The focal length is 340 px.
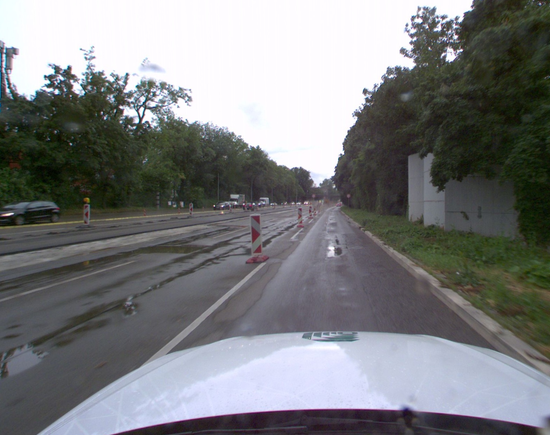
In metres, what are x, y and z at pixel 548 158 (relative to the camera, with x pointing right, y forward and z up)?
(8.04, 8.79, 1.69)

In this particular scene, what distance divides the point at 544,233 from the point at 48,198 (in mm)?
33994

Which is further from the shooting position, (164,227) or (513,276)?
(164,227)

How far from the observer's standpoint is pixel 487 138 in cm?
923

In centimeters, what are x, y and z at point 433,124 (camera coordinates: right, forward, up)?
(580, 1148, 334)

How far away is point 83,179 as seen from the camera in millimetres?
41813

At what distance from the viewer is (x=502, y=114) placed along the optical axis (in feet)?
30.7

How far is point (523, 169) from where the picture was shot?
8.00 m

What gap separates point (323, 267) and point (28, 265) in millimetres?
7375

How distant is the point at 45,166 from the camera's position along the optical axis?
1252 inches

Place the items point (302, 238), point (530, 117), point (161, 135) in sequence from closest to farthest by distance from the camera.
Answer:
point (530, 117) < point (302, 238) < point (161, 135)

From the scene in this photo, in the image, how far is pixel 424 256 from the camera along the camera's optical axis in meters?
7.91

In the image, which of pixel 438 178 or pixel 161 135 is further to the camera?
pixel 161 135

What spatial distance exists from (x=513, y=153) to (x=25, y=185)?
33.1 m

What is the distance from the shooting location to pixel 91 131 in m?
31.9

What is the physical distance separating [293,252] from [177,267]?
3512mm

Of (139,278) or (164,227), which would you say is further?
(164,227)

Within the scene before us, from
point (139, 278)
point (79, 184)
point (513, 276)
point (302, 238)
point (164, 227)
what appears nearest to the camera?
point (513, 276)

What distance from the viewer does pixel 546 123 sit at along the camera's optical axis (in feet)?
25.3

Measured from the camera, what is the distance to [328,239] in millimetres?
14355

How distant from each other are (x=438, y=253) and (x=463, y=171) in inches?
172

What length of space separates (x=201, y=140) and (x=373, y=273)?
65.8 metres

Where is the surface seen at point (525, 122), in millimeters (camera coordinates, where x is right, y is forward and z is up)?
(7096, 8532, 2638)
